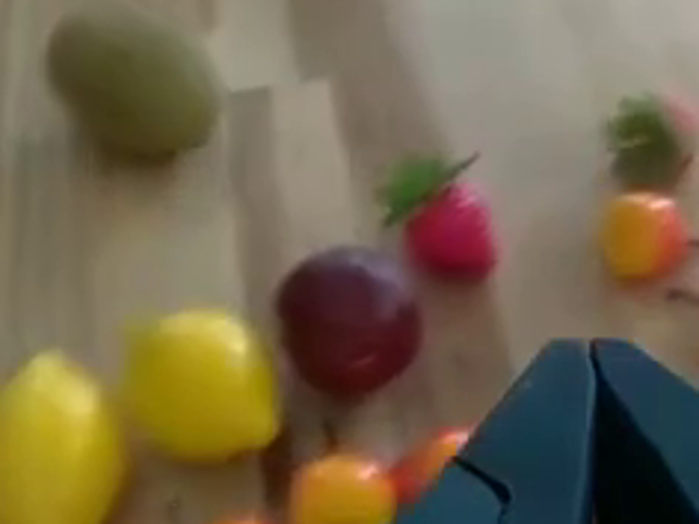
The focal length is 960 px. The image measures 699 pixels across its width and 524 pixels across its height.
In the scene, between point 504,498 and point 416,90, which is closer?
point 504,498

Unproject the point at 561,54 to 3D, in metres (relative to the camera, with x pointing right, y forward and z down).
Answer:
(0.094, 0.413, -0.092)

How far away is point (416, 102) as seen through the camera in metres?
0.402

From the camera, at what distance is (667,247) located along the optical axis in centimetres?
32.5

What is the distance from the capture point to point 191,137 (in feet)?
1.244

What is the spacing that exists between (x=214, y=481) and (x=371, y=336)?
0.068 meters

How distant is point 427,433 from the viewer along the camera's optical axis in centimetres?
31.5

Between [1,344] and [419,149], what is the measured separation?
16.5 centimetres

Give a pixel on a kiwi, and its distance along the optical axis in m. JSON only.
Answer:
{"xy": [137, 87], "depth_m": 0.363}

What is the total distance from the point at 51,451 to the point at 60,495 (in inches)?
0.49

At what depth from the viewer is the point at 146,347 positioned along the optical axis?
30.3cm

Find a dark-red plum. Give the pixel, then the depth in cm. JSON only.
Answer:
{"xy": [345, 318], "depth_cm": 29.8}

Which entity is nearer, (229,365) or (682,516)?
(682,516)

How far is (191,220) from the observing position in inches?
14.71

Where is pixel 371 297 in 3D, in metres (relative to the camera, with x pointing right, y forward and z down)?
(0.008, 0.299, 0.011)

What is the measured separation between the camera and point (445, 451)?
28.1 centimetres

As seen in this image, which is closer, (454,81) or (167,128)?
(167,128)

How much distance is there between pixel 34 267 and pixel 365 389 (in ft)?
0.449

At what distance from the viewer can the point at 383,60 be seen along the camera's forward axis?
418 mm
